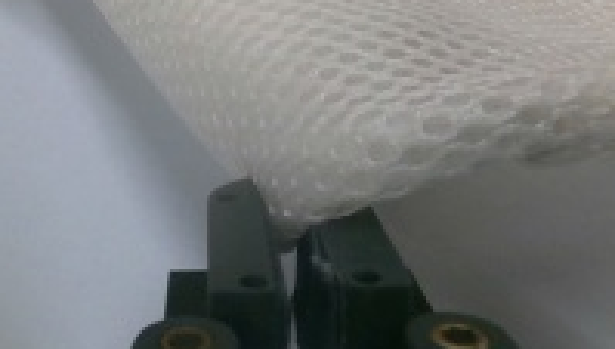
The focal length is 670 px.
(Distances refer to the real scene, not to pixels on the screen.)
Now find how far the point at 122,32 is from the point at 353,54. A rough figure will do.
68 millimeters

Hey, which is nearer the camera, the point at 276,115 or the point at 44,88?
the point at 276,115

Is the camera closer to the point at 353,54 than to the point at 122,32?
yes

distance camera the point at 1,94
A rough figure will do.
160 millimeters

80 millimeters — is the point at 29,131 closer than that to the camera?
no

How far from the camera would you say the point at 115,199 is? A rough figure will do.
142 millimeters

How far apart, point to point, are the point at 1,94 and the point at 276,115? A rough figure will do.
90 millimeters

